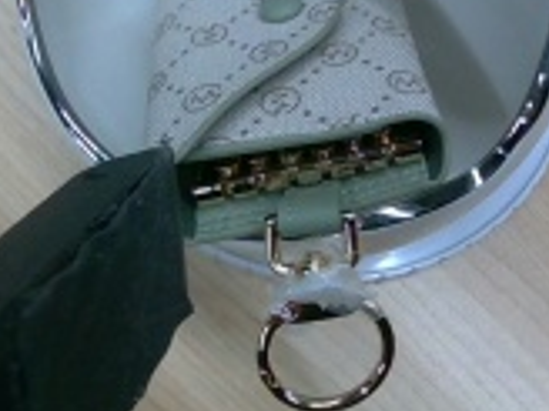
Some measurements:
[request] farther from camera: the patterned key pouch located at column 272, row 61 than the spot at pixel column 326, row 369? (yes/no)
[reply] no
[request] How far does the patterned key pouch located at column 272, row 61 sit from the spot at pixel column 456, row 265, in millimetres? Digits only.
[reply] 115
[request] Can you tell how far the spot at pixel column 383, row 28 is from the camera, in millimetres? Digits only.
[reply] 168
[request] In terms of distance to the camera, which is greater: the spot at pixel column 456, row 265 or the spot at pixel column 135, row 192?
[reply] spot at pixel column 456, row 265
